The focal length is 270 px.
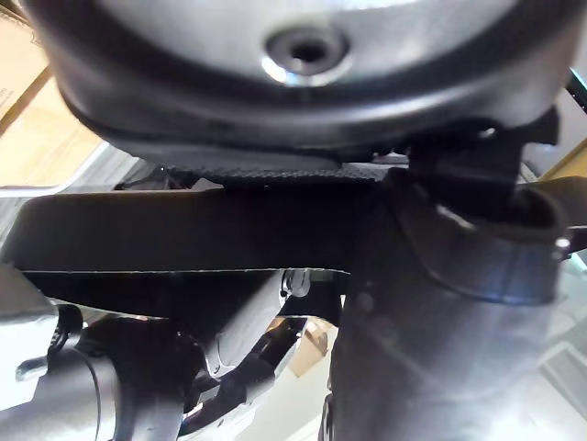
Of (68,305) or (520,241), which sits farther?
(68,305)

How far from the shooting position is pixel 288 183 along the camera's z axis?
9.0 centimetres

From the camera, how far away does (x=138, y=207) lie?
0.093m

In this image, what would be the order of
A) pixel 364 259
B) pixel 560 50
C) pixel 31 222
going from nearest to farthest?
pixel 560 50 < pixel 364 259 < pixel 31 222

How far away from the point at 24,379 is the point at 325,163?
0.370 ft

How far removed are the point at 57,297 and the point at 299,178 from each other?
0.328ft

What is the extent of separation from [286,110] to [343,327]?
0.055 metres

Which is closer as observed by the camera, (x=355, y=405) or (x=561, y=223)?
(x=561, y=223)

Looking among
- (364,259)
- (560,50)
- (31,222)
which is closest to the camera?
(560,50)

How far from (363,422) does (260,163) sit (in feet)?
0.219

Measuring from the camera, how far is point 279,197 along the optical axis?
90 mm

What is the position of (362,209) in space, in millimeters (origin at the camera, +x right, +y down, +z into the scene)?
(18, -8, 84)

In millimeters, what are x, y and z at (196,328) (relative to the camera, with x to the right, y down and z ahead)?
(-52, 45, 132)

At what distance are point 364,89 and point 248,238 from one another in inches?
2.23

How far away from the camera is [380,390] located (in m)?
0.063

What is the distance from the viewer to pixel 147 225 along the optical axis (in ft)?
0.295

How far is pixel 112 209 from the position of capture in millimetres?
94

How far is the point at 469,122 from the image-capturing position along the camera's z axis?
0.161 feet

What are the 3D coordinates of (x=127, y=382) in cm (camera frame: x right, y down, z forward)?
(-7.6, 6.3, 11.7)

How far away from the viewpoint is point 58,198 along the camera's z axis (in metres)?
0.098

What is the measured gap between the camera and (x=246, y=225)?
89 millimetres

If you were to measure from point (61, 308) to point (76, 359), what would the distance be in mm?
22

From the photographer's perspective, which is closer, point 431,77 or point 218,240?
point 431,77
